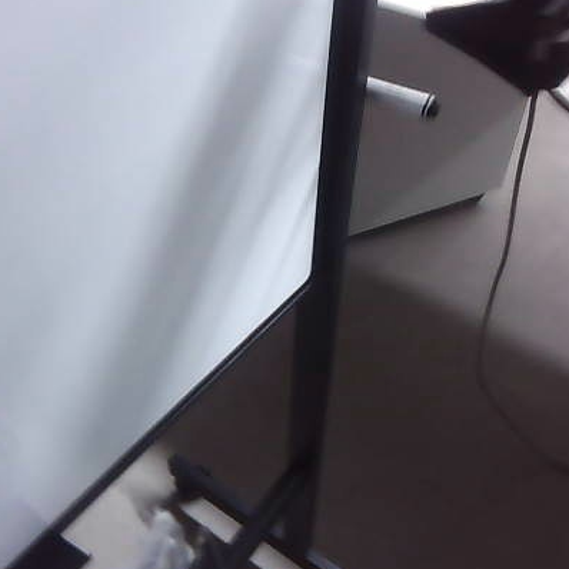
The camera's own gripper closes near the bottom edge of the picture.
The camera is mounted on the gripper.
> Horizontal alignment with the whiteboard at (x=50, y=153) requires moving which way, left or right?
left
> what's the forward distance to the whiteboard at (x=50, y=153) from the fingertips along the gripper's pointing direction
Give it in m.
0.232
